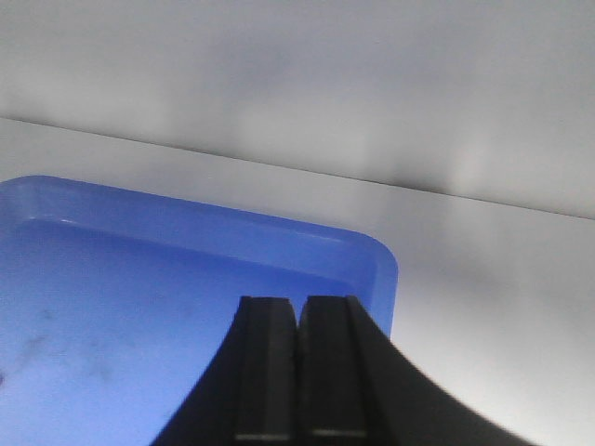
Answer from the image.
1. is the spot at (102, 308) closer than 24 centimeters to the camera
no
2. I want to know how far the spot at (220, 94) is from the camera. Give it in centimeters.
~47.6 centimeters
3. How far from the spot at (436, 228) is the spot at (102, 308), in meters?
~0.276 meters
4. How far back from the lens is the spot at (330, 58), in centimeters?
~42.3 centimeters
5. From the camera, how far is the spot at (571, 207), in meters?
~0.432 meters
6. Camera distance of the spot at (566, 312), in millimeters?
~328 millimeters
